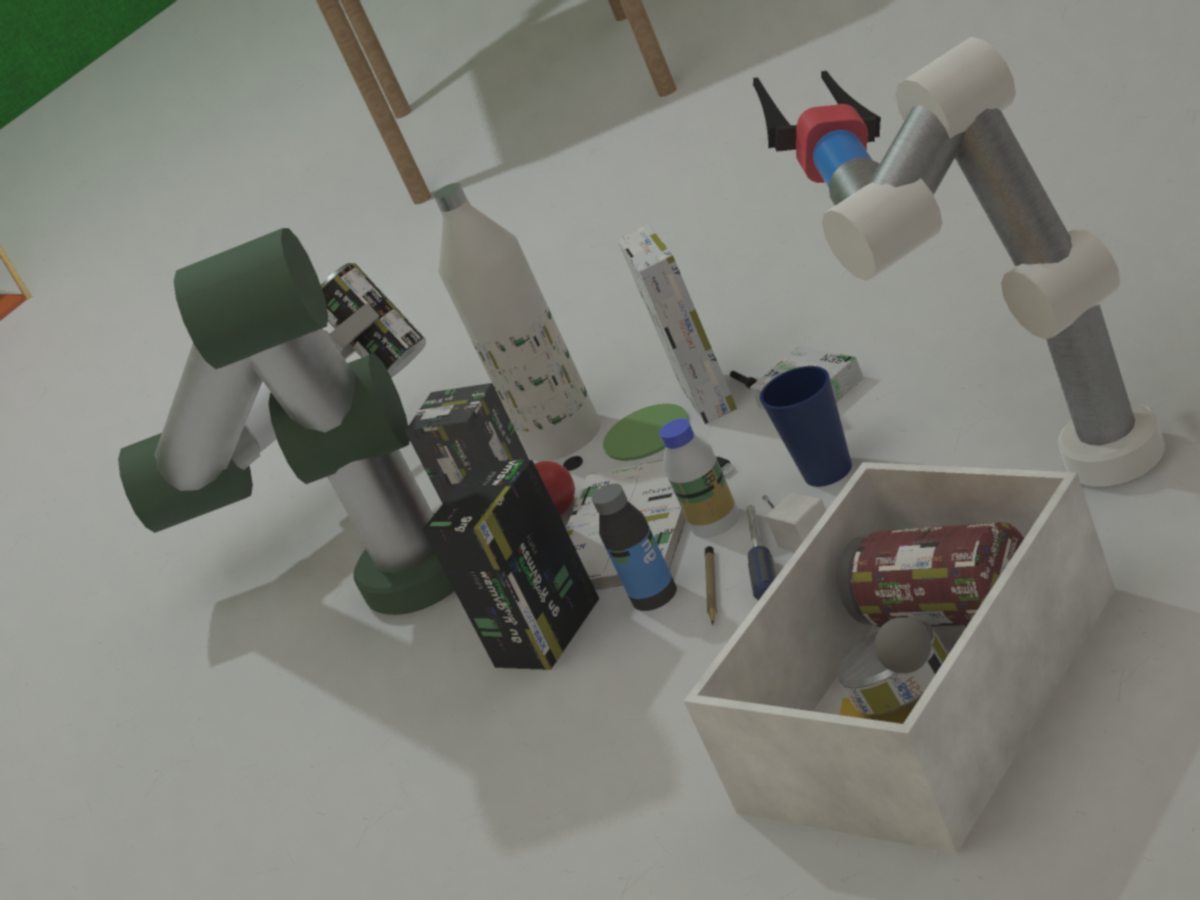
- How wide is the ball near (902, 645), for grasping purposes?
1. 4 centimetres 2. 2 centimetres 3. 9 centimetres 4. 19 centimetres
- 1. 4 centimetres
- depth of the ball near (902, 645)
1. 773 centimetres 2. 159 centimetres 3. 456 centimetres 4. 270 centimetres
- 2. 159 centimetres
